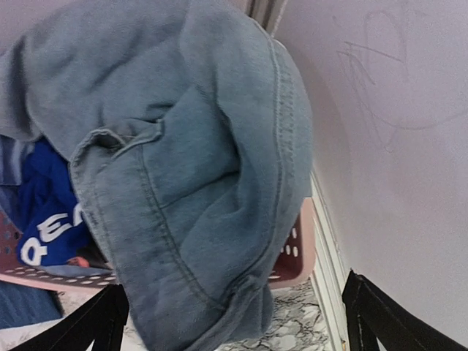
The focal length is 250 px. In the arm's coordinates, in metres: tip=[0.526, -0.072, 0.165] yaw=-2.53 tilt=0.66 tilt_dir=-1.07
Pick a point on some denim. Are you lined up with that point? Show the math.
Denim: pixel (174, 107)
Going straight down, the gripper lands at: (224, 283)
Gap right in the image ≈ -0.030 m
Gap up in the image ≈ 0.103 m
Image right, in the arm's axes = (cos(yaw), sin(yaw)) = (cos(-2.53), sin(-2.53)) = (-0.819, -0.574)
Image up, in the arm's axes = (-sin(yaw), cos(yaw)) = (0.574, -0.819)
Move = gap right × image right + gap up × image up = -0.030 × (-0.819, -0.574) + 0.103 × (0.574, -0.819) = (0.084, -0.067) m
Target = tip + move = (0.526, -0.072) + (0.084, -0.067) = (0.610, -0.139) m
Distance to move = √(0.084² + (-0.067)²) = 0.107 m
Lined up (within 0.02 m)? 0.107 ≥ 0.02, so no
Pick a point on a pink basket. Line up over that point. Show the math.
Pink basket: pixel (295, 263)
Going straight down, the gripper lands at: (224, 283)
Gap right in the image ≈ 0.057 m
Gap up in the image ≈ 0.001 m
Image right, in the arm's axes = (cos(yaw), sin(yaw)) = (cos(-2.53), sin(-2.53)) = (-0.819, -0.574)
Image up, in the arm's axes = (-sin(yaw), cos(yaw)) = (0.574, -0.819)
Move = gap right × image right + gap up × image up = 0.057 × (-0.819, -0.574) + 0.001 × (0.574, -0.819) = (-0.046, -0.034) m
Target = tip + move = (0.526, -0.072) + (-0.046, -0.034) = (0.480, -0.106) m
Distance to move = √((-0.046)² + (-0.034)²) = 0.057 m
Lined up to begin with (within 0.02 m)? 0.057 ≥ 0.02, so no
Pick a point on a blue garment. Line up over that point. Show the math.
Blue garment: pixel (55, 232)
Going straight down, the gripper lands at: (224, 283)
Gap right in the image ≈ -0.129 m
Gap up in the image ≈ 0.021 m
Image right, in the arm's axes = (cos(yaw), sin(yaw)) = (cos(-2.53), sin(-2.53)) = (-0.819, -0.574)
Image up, in the arm's axes = (-sin(yaw), cos(yaw)) = (0.574, -0.819)
Move = gap right × image right + gap up × image up = -0.129 × (-0.819, -0.574) + 0.021 × (0.574, -0.819) = (0.118, 0.057) m
Target = tip + move = (0.526, -0.072) + (0.118, 0.057) = (0.644, -0.015) m
Distance to move = √(0.118² + 0.057²) = 0.131 m
Lined up to begin with (within 0.02 m)? 0.131 ≥ 0.02, so no
